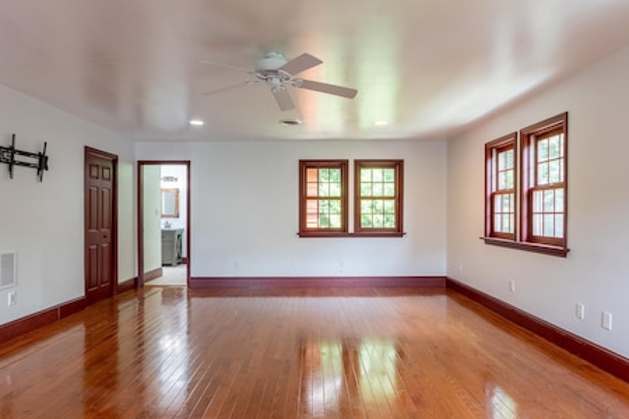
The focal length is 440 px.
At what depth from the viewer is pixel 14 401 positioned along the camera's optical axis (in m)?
2.75

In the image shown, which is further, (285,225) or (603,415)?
(285,225)

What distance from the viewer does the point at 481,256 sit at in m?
6.02

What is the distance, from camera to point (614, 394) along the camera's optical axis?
3.01m

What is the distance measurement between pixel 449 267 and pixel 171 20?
19.3 ft

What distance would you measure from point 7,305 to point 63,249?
109 cm

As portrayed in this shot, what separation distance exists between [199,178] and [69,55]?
13.1ft

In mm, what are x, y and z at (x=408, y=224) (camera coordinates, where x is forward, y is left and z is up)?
(7358, -1552, -249)

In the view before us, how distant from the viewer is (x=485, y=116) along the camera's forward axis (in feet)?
18.1

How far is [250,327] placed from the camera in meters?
4.69

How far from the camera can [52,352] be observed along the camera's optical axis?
375cm

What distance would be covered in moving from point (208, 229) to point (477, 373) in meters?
4.97

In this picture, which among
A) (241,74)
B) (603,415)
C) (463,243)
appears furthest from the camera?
(463,243)

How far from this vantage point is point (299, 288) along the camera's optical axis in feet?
23.5

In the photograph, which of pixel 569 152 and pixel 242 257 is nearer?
pixel 569 152

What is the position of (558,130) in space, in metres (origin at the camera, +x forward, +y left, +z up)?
(4.32, -2.32, 0.75)

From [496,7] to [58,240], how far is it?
192 inches

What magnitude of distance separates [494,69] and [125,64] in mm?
2985

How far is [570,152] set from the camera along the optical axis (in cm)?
402

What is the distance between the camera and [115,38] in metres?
2.95

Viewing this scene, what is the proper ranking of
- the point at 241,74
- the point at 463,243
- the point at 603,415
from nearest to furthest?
1. the point at 603,415
2. the point at 241,74
3. the point at 463,243

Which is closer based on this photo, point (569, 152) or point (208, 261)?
point (569, 152)

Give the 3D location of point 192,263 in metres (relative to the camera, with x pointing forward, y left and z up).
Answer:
(7.15, 2.01, -0.89)
